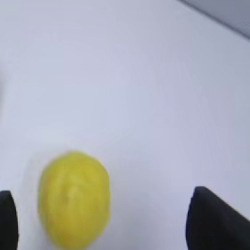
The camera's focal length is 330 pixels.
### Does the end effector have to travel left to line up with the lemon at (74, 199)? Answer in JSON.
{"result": true}

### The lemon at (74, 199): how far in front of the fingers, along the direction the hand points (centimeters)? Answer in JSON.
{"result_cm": 10.2}

